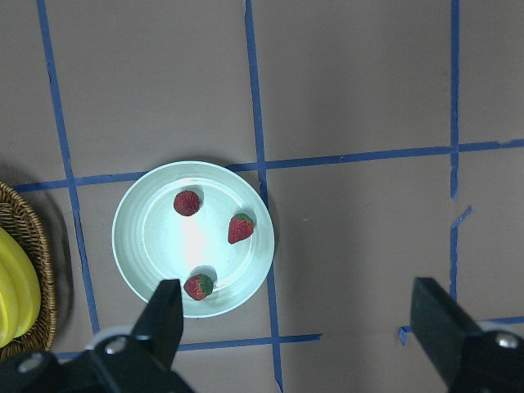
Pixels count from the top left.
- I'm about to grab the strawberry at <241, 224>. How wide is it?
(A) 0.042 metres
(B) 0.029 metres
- B
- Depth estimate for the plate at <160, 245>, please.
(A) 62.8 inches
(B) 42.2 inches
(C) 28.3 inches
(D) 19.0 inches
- D
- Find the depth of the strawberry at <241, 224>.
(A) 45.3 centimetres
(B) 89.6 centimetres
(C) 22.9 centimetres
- A
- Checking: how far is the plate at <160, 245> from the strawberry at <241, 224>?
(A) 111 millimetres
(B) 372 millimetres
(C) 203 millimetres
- A
